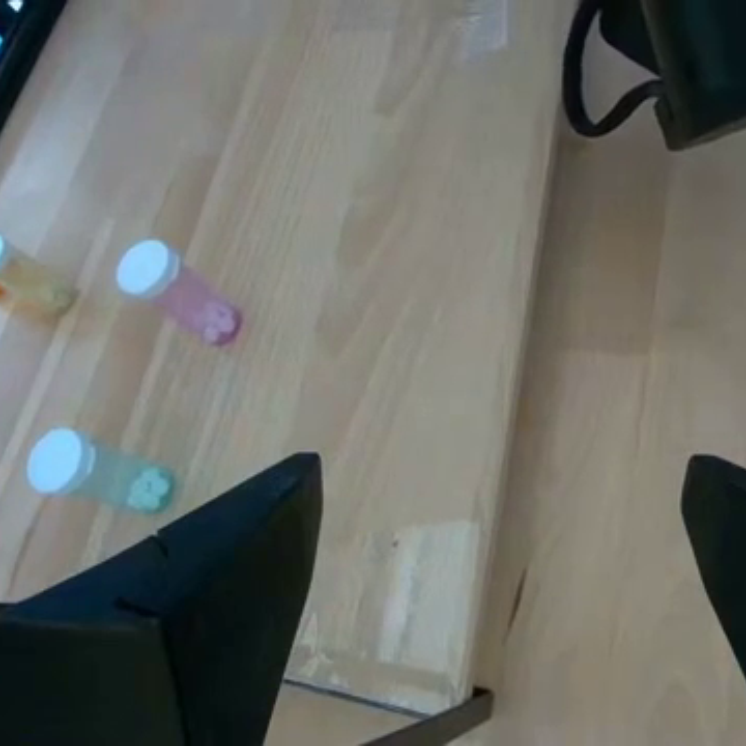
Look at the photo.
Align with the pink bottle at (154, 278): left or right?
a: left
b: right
a
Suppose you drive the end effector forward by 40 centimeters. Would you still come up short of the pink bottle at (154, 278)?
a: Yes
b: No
b
